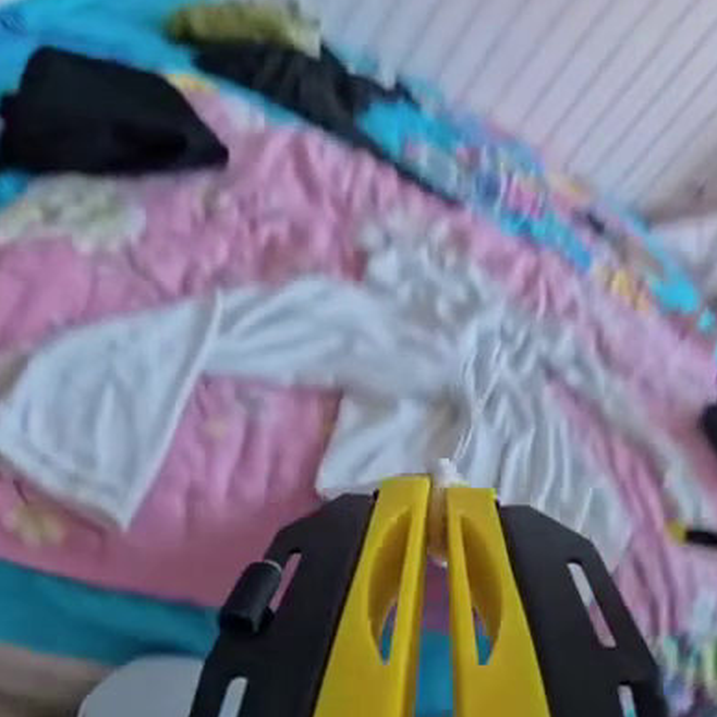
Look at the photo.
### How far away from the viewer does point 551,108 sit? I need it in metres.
around 2.405m

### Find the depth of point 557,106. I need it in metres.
around 2.400m

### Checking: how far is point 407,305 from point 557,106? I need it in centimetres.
around 222.2cm

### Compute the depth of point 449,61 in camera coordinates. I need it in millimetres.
around 2319mm

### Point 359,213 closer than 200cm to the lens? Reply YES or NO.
YES

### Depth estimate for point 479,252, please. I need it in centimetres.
around 107.3cm

